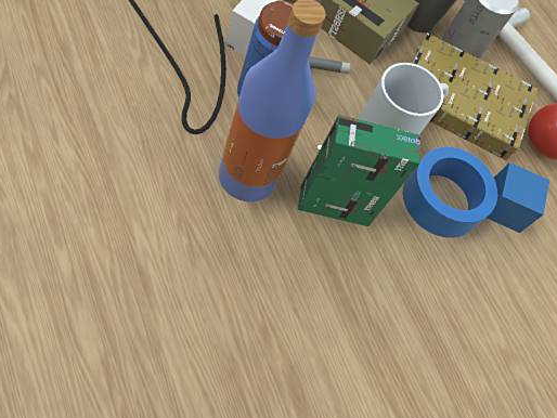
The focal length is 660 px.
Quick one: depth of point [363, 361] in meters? Close to 0.759 m.
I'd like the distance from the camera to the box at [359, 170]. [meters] Depth: 0.725 m.
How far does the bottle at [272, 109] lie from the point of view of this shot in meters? It's about 0.646 m away.
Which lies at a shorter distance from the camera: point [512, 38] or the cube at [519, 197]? Pretty sure it's the cube at [519, 197].
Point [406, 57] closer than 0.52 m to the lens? No.
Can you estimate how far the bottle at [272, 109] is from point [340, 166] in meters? 0.118 m or so.
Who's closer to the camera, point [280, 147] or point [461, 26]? It's point [280, 147].
